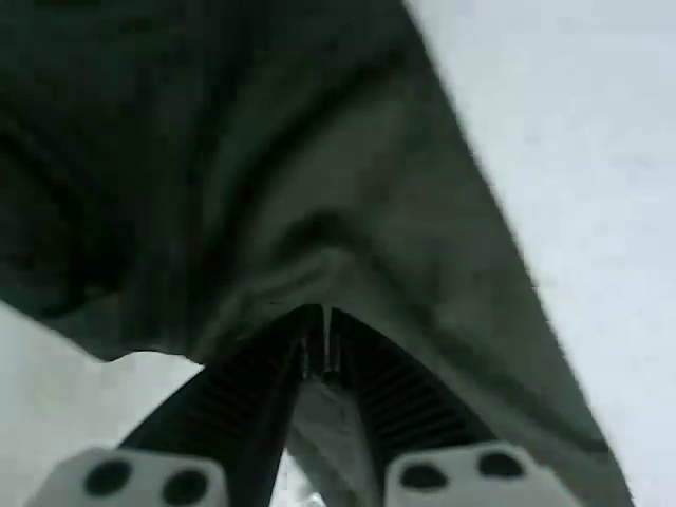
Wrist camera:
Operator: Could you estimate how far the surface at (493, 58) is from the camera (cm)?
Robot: 19.0 centimeters.
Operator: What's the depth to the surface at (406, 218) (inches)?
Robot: 8.0 inches.
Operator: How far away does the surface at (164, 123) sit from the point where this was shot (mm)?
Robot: 186 millimeters.
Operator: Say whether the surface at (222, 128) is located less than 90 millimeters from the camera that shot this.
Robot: No.
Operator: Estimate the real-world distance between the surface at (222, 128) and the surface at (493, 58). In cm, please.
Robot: 11.1 centimeters.
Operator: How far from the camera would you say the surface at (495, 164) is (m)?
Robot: 0.202 meters.
